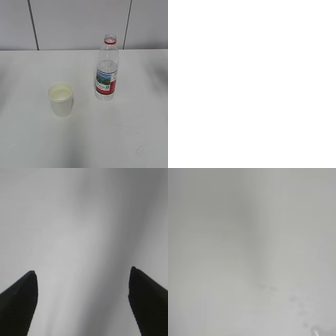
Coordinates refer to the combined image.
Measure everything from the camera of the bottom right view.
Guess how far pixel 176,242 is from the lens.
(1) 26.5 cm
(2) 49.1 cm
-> (1) 26.5 cm
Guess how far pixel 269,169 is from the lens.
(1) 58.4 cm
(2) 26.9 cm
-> (2) 26.9 cm
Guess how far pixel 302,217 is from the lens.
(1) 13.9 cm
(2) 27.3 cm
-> (2) 27.3 cm
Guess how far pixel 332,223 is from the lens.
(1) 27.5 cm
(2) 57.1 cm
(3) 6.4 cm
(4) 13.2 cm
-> (1) 27.5 cm
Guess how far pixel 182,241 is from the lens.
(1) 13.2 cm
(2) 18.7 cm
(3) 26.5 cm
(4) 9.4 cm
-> (3) 26.5 cm
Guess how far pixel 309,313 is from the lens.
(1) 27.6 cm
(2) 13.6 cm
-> (1) 27.6 cm
